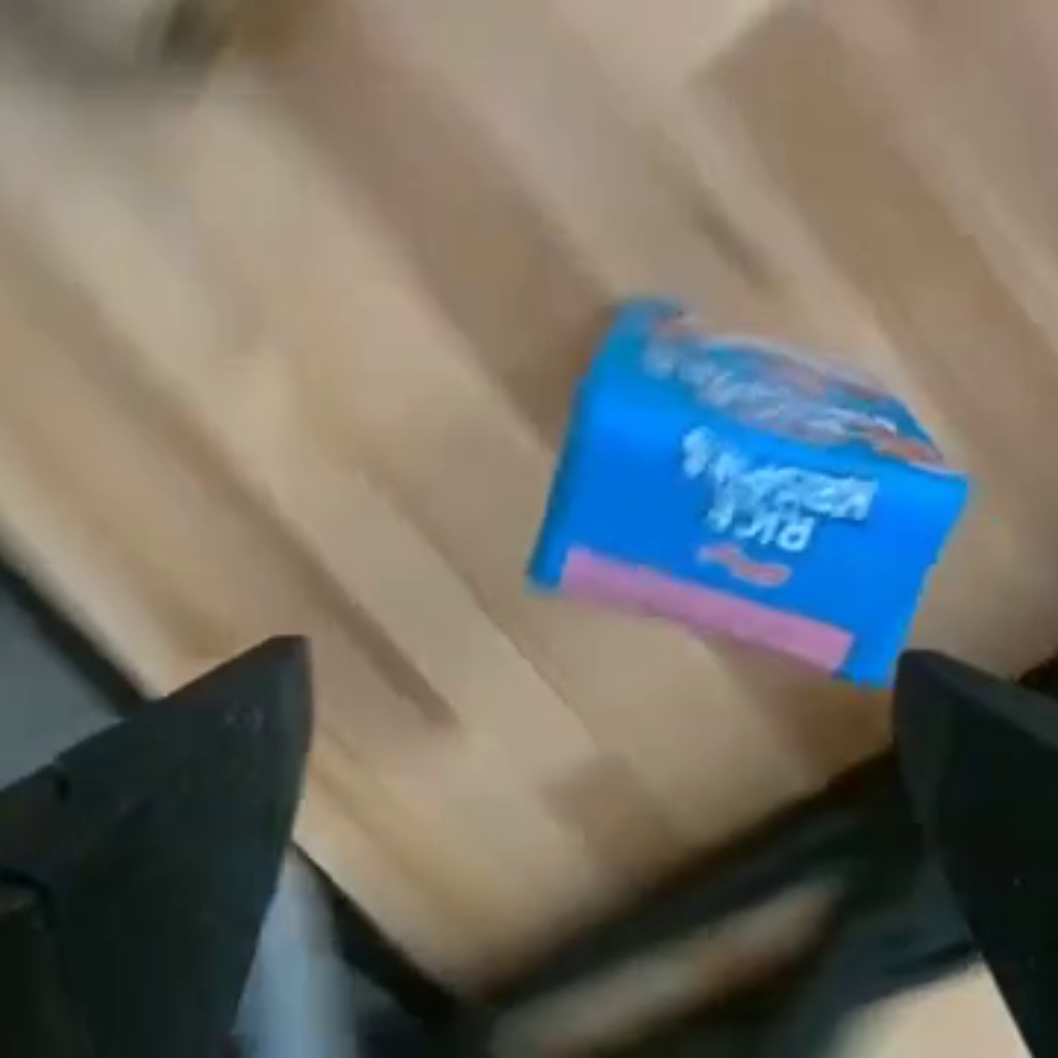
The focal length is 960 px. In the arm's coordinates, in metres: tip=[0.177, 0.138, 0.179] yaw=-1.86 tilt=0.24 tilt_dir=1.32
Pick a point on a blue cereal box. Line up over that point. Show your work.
Blue cereal box: at (747, 501)
Going straight down, the gripper lands at: (668, 496)
Error right in the image ≈ 0.014 m
Error up in the image ≈ 0.000 m
Image right, in the arm's axes = (cos(yaw), sin(yaw)) = (cos(-1.86), sin(-1.86)) = (-0.285, -0.958)
Image up, in the arm's axes = (-sin(yaw), cos(yaw)) = (0.958, -0.285)
Move = error right * image right + error up * image up = 0.014 * (-0.285, -0.958) + 0.000 * (0.958, -0.285) = (-0.004, -0.013) m
Goal = tip + move = (0.177, 0.138) + (-0.004, -0.013) = (0.173, 0.125) m
Length of the move = sqrt((-0.004)^2 + (-0.013)^2) = 0.014 m
Lined up to begin with (within 0.02 m)? 0.014 < 0.02, so yes
